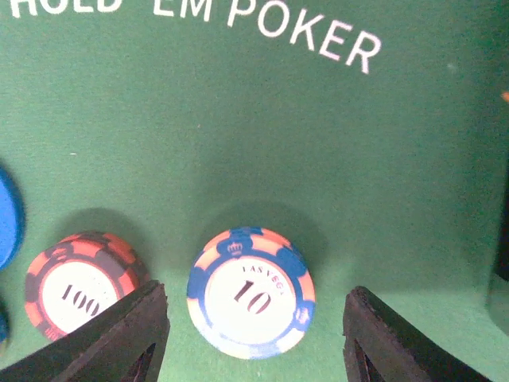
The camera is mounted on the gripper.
If the photo were cut along a vertical line running between the blue-and-white chip near [251, 290] and the blue disc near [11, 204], which piece would hold the blue-and-white chip near [251, 290], the left or right one?
=> Right.
In a list sorted by decreasing x-coordinate, would an object exactly at the image centre come after or before the blue disc?
=> Before.
Scanning this photo from bottom to top, which of the blue-and-white chip near [251, 290] or the blue disc do you reach last?
=> The blue disc.
